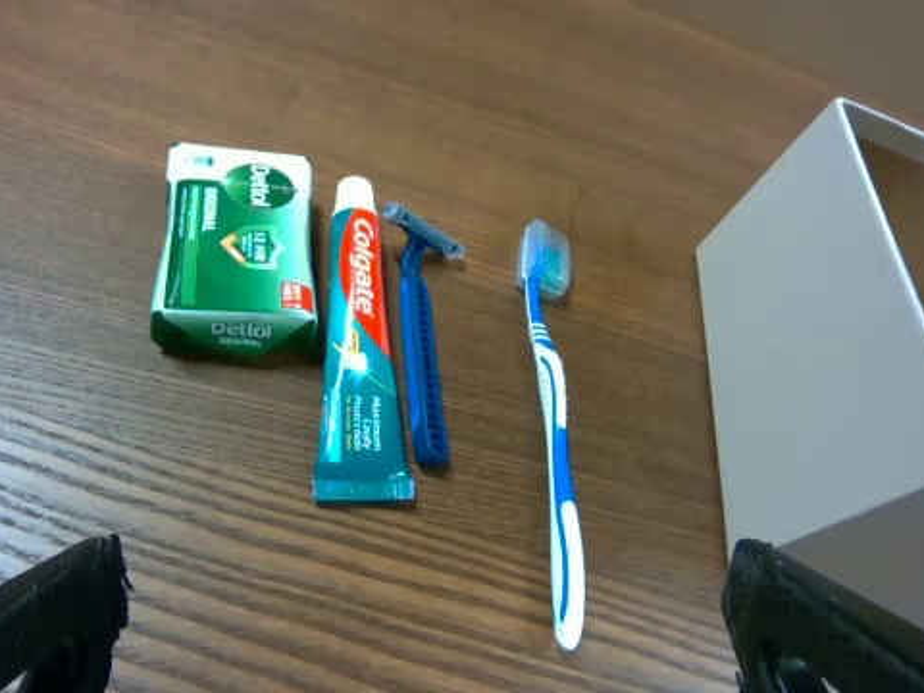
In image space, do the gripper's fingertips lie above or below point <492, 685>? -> Above.
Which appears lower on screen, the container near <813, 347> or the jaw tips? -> The jaw tips.
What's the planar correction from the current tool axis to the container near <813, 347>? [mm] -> Right 143 millimetres and down 29 millimetres.
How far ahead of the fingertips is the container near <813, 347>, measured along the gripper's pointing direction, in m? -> Around 0.137 metres.
